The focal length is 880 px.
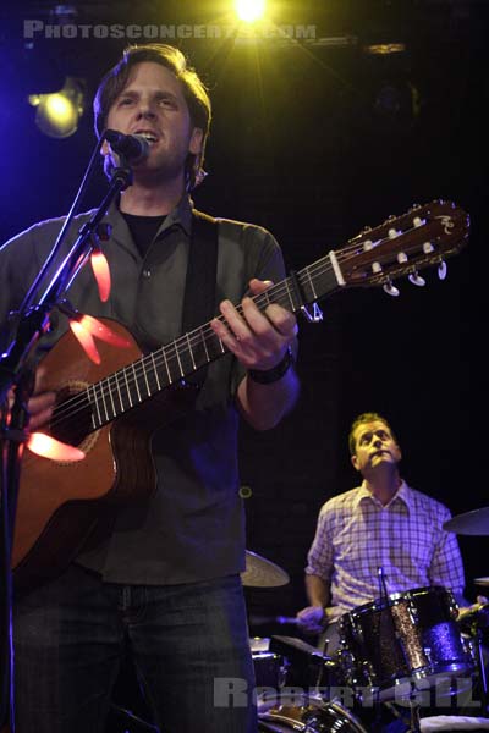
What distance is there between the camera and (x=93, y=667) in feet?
7.43

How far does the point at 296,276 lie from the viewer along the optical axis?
223cm

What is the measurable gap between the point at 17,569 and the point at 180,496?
46 cm

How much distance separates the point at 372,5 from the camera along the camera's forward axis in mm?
5945

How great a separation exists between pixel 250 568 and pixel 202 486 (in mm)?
2274

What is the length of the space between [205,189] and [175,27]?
1.37 m

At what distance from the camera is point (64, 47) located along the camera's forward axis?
6293 mm

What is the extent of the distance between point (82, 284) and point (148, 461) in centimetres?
64

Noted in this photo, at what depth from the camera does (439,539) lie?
20.4 ft

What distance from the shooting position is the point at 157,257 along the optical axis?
270 centimetres

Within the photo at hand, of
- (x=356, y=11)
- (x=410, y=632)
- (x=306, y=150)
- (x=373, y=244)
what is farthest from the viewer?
(x=306, y=150)

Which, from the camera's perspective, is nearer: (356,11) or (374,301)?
(356,11)

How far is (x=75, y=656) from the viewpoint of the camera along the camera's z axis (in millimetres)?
2252

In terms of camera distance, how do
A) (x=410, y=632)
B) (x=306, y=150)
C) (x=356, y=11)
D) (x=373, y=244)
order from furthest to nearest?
1. (x=306, y=150)
2. (x=356, y=11)
3. (x=410, y=632)
4. (x=373, y=244)

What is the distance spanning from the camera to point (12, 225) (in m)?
7.12

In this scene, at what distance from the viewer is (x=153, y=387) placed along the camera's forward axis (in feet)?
7.68

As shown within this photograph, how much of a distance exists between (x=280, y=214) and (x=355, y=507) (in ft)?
7.85

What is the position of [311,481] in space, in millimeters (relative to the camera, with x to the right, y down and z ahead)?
(516, 895, 6797)

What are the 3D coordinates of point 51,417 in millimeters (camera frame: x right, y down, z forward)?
(-546, 144, 2488)

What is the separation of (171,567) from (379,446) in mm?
4090

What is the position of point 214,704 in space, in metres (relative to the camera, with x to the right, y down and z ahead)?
(-0.07, 0.84, 2.19)

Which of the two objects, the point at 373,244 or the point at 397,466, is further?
the point at 397,466
